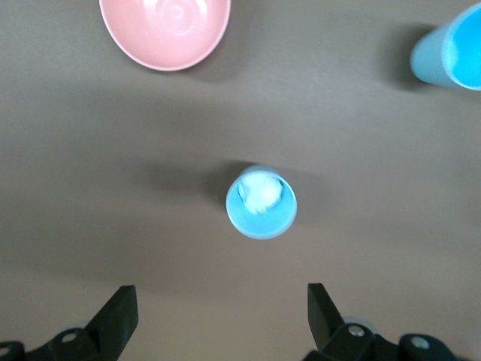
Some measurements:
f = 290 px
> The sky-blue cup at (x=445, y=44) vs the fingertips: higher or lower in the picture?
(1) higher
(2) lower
1
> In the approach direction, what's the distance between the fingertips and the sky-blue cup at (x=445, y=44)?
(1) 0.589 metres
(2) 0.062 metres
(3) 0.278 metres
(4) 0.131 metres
4
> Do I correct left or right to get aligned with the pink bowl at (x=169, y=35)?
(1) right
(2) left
2
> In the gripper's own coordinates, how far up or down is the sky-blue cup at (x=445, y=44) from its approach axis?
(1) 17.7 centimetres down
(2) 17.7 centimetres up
2
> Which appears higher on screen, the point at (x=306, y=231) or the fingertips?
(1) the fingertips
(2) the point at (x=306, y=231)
2
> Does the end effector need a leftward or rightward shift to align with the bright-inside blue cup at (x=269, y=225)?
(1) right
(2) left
1
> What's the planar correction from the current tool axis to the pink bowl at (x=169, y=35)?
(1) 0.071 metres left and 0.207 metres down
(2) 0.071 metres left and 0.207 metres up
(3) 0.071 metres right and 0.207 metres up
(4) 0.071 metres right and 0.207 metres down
2
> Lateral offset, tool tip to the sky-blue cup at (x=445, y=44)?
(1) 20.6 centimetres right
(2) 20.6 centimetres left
1
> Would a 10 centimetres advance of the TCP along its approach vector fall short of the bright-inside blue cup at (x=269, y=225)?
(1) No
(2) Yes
2
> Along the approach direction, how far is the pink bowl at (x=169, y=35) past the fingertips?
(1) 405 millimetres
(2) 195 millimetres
2
